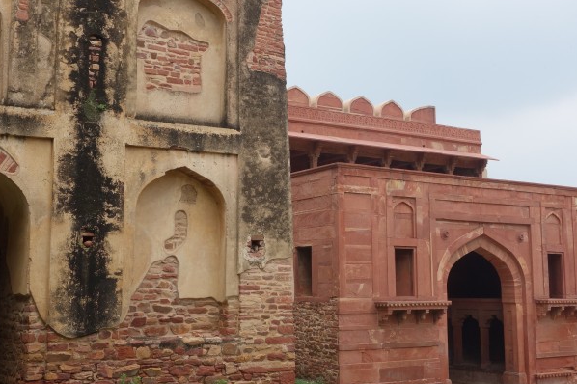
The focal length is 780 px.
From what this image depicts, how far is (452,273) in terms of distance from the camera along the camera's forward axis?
21642mm

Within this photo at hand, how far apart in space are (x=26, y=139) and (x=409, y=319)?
9.24 meters

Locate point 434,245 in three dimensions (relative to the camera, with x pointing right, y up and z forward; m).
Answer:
(3.07, -1.12, 16.54)

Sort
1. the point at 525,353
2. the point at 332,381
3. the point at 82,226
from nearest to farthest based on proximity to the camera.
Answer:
1. the point at 82,226
2. the point at 332,381
3. the point at 525,353

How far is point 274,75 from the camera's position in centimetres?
1103

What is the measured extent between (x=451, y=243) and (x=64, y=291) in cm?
983

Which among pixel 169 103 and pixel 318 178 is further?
pixel 318 178

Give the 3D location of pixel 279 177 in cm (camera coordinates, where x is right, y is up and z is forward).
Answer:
(-13, 21, 1089)

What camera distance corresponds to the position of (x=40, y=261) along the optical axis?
910 centimetres

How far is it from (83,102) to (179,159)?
4.75 feet

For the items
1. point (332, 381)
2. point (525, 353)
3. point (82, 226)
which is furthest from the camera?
point (525, 353)

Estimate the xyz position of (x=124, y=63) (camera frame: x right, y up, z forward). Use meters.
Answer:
(-2.08, 1.64, 9.89)

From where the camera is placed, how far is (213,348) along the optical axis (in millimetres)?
10206

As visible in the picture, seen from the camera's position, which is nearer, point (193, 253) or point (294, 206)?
point (193, 253)

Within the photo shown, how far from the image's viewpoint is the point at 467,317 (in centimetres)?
2003

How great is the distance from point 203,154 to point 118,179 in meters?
1.27

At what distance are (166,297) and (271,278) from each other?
149cm

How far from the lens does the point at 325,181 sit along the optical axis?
1546cm

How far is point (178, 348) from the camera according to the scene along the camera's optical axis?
9950 millimetres

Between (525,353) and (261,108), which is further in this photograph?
(525,353)

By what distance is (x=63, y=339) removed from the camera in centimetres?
914

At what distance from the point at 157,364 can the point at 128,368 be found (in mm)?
392

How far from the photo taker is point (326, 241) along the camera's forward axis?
50.4 ft
